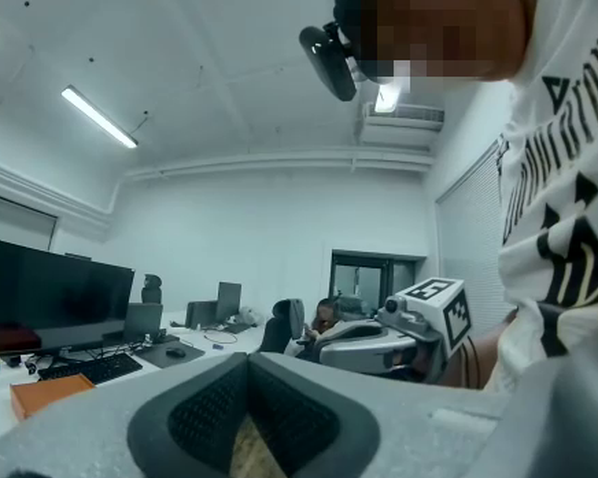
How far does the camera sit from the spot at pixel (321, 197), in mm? 3005 millimeters
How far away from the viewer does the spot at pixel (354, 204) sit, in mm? 2928 millimeters
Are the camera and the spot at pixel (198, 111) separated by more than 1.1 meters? yes
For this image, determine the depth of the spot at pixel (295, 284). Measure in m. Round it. 2.71 meters
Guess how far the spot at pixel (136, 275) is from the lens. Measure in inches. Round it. 118 inches
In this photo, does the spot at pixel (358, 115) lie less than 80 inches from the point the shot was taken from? no
